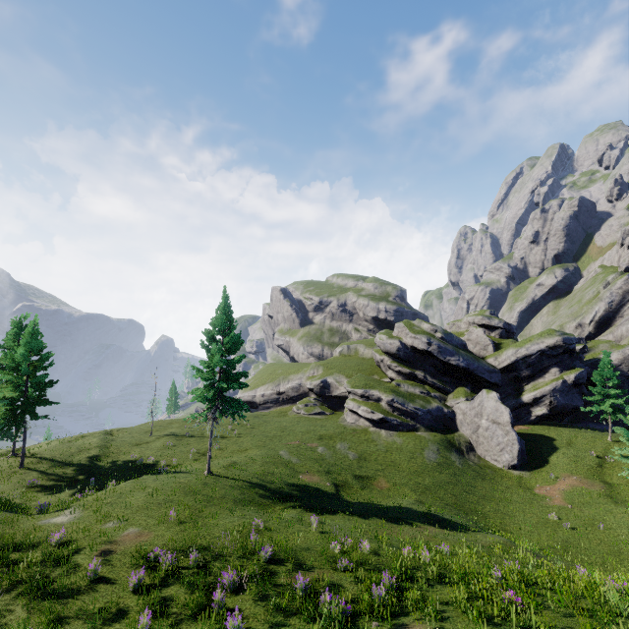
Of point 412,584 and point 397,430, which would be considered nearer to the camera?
point 412,584

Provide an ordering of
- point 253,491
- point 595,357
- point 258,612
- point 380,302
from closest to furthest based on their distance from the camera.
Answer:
point 258,612 → point 253,491 → point 595,357 → point 380,302

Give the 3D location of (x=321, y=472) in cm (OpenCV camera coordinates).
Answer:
(71, 1526, 3042)

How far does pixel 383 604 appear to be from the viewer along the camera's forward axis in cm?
1200

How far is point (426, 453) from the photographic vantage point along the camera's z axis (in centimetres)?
3675

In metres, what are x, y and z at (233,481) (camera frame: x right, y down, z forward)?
(-6.45, 13.25, 25.02)

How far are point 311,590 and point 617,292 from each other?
2866 inches

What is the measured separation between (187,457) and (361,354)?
1499 inches

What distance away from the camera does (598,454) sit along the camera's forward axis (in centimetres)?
3569

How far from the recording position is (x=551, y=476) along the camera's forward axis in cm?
3406

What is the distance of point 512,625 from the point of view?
10.2 m

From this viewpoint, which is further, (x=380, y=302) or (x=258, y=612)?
(x=380, y=302)

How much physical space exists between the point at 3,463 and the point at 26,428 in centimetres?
343

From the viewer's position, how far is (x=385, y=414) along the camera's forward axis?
4216cm

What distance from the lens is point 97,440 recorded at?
35.1 metres

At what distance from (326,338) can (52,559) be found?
6258cm

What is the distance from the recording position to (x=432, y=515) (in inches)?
967

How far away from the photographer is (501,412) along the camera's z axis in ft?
128

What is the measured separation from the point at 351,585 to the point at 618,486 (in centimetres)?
3426

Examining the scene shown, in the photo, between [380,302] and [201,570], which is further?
[380,302]

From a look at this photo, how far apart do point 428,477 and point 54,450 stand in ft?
126

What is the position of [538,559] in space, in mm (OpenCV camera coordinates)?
(13175, 14449, 18531)

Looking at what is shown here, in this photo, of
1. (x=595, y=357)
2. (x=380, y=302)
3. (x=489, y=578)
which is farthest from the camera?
(x=380, y=302)
